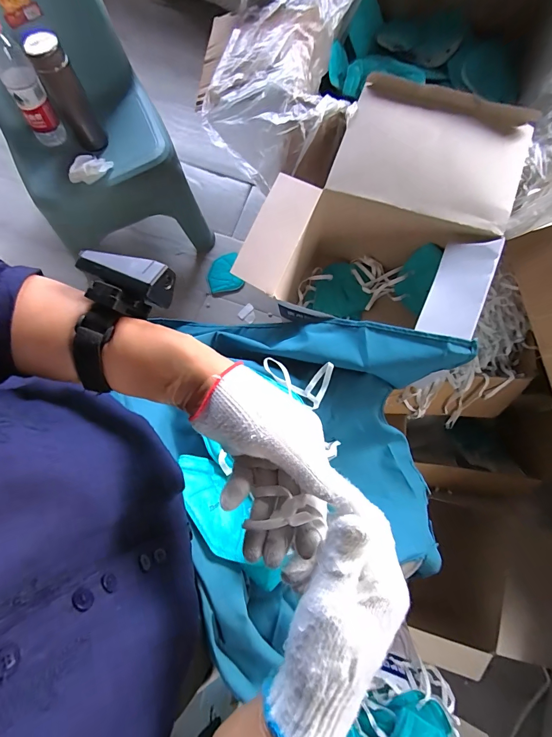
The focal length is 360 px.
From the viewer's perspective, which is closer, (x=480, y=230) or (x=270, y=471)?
(x=270, y=471)

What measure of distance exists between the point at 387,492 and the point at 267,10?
782mm

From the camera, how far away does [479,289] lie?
1.557 ft

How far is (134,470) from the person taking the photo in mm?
273

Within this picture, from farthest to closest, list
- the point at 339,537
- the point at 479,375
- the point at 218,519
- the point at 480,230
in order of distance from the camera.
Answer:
the point at 479,375, the point at 480,230, the point at 218,519, the point at 339,537

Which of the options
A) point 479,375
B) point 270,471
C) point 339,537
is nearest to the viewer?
point 339,537

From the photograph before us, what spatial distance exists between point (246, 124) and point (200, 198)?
58.5cm

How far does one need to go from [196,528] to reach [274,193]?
45.4 cm

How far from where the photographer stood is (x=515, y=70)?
79.5 cm

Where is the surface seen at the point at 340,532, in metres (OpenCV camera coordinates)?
(0.041, 0.104, 0.226)

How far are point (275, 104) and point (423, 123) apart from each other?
0.720 ft

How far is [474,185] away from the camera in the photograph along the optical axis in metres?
0.498

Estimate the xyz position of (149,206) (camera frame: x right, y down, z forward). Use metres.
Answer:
(-0.298, -0.381, 0.846)

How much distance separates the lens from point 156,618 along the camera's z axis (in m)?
0.255

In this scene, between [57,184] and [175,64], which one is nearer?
[57,184]

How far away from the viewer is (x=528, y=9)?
0.723m

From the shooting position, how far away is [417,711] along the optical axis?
506 millimetres

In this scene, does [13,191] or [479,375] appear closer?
[479,375]

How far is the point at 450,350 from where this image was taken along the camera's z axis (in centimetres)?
43.9

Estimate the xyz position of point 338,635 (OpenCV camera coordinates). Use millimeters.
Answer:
(38, 159, 214)

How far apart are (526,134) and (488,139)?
60 mm

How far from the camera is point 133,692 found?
0.705 feet

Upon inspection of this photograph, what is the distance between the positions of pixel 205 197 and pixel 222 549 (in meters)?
1.037
